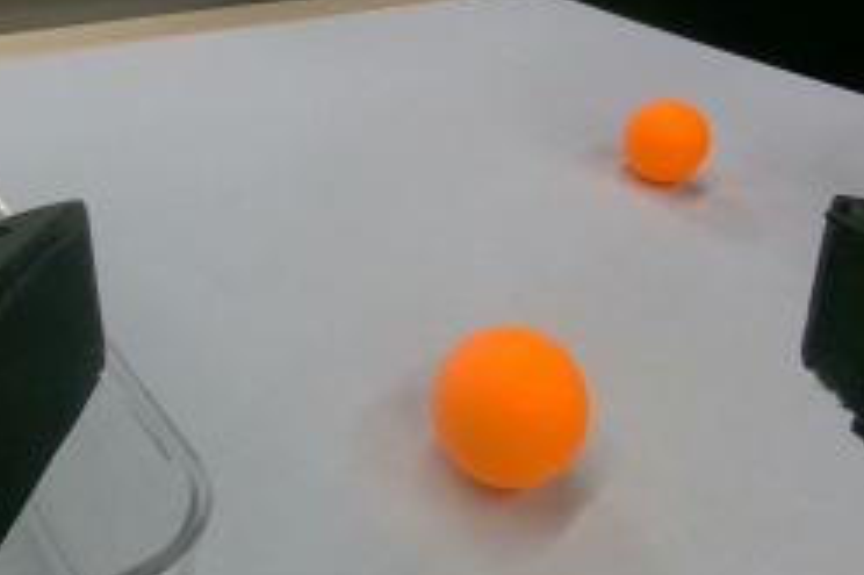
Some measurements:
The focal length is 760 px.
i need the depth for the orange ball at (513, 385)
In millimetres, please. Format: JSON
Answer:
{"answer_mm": 181}
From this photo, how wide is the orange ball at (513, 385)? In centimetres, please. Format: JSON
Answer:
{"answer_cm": 3.7}
